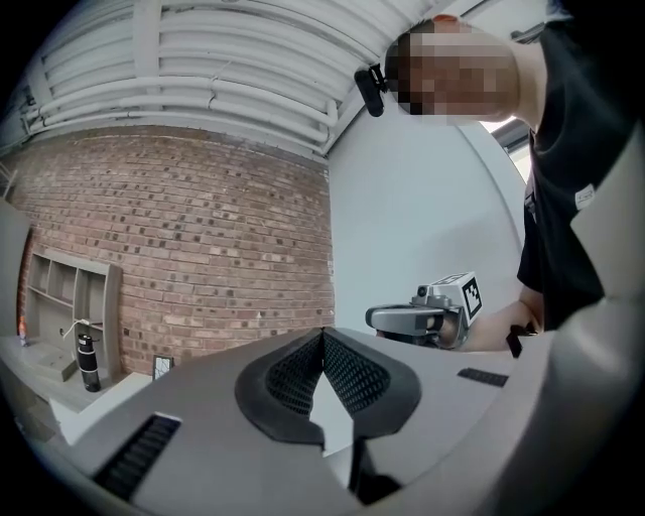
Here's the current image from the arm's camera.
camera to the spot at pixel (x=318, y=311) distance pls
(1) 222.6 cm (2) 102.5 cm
2
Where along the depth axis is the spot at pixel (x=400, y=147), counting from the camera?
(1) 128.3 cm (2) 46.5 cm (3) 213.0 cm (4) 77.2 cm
4
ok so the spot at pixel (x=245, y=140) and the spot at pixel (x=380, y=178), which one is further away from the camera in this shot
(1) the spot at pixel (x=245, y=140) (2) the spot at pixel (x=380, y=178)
1
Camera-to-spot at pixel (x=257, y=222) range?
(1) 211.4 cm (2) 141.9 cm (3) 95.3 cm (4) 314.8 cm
3
